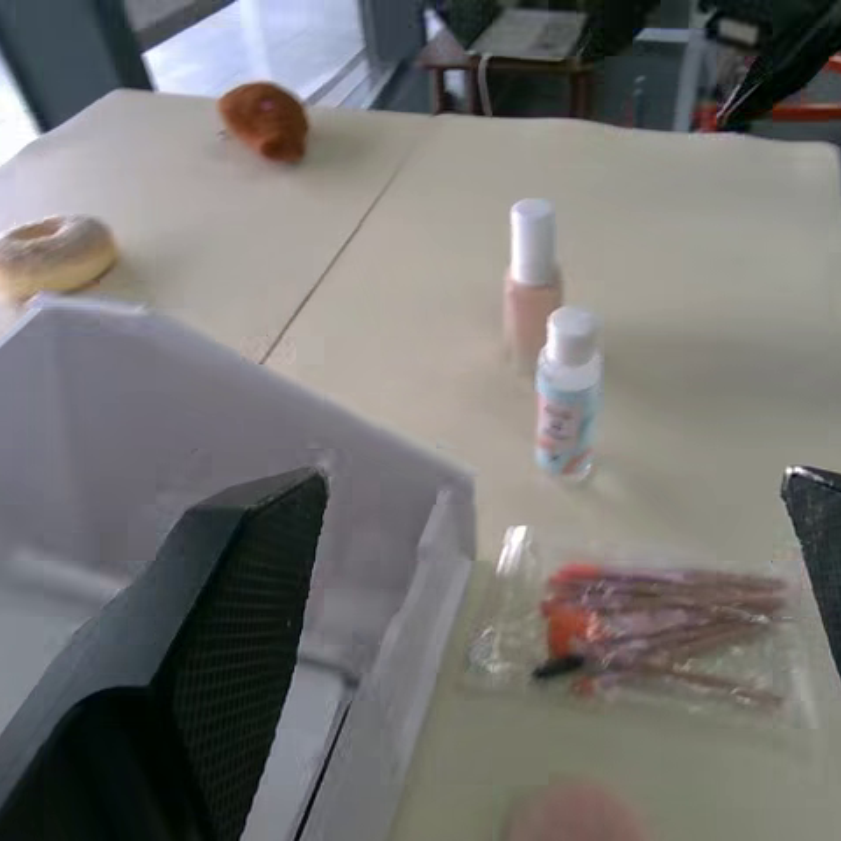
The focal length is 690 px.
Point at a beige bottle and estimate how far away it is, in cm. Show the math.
Location: (533, 284)
Edges: (529, 372), (538, 199)
Apparent size = √((538 - 529)² + (372 - 199)²) = 173 px
Physical size ≈ 10.5 cm
Depth = focal length · physical size / apparent size = 690 · 10.5 / 173 = 41.9 cm
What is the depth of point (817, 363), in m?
0.430
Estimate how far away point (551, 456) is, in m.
0.368
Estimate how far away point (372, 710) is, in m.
0.198
